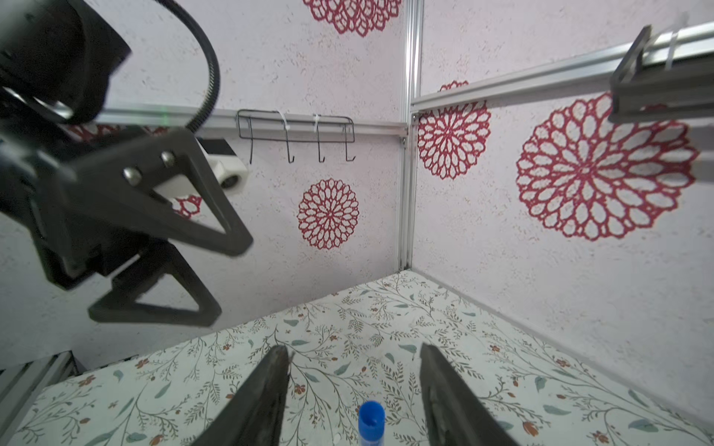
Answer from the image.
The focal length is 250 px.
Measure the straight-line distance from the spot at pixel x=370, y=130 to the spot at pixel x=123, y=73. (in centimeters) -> 45.7 cm
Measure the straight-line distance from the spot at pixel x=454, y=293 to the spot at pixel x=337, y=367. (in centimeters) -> 35.3 cm
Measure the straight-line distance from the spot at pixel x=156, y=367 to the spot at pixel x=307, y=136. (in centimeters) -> 45.8 cm
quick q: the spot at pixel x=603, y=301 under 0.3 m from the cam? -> no
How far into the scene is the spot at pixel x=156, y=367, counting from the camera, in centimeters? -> 38.7 cm
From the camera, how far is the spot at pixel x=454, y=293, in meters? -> 0.606 m
